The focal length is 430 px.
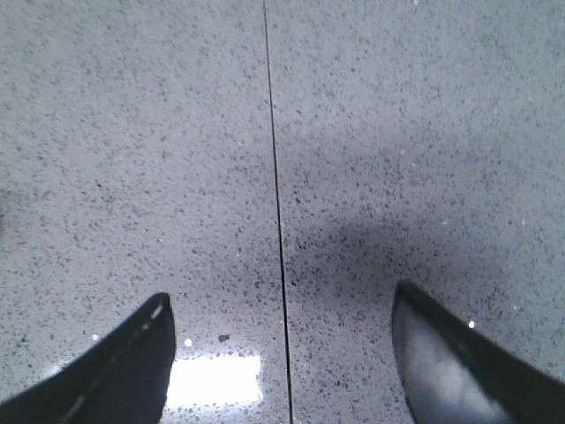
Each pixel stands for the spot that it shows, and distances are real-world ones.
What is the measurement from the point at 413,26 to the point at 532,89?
0.313 ft

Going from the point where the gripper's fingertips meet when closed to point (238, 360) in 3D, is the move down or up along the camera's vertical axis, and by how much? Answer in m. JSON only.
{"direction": "down", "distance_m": 0.068}

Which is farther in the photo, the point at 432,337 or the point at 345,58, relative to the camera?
the point at 345,58

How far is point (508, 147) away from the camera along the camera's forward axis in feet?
0.994

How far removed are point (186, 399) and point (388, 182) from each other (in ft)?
0.625

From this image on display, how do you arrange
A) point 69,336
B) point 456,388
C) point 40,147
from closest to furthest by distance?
point 456,388
point 69,336
point 40,147

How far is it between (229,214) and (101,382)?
21.9 centimetres

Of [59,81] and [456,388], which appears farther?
[59,81]

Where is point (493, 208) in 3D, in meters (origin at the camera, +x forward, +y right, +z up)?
(0.295, 0.144, -0.004)

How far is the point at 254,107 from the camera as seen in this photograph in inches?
12.05

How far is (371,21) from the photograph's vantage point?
1.049 feet

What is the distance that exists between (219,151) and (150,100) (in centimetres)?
6.1

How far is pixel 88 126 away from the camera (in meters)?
0.301

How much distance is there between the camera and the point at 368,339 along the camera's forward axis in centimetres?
27.8

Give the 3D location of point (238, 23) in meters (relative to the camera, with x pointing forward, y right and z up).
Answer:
(0.318, -0.030, 0.130)

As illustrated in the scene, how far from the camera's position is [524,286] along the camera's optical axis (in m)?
0.285

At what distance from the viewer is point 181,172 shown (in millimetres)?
296

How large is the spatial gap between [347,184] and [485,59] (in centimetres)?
13.8

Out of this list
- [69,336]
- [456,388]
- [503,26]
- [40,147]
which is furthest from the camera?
[503,26]

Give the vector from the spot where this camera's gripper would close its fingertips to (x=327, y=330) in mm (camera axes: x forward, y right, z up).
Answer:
(162, 28, -50)

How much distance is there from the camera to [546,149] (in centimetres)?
30.3

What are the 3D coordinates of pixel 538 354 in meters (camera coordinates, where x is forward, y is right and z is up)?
(0.278, 0.163, -0.097)

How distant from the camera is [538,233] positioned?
0.958 feet

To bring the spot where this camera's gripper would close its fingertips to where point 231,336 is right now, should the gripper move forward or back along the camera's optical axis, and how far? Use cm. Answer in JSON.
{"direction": "forward", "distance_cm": 16.0}

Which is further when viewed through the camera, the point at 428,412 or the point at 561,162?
the point at 561,162

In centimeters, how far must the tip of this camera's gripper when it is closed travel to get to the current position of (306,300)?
16.9

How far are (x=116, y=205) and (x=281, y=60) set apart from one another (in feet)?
0.500
